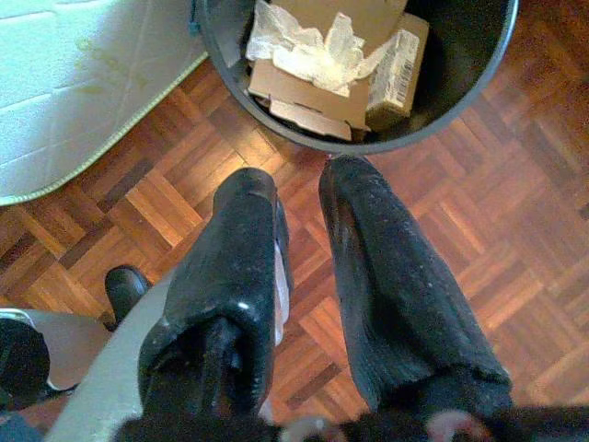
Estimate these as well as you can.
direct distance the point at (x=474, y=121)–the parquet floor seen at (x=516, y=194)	154mm
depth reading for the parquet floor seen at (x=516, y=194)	652mm
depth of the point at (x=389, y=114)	467mm
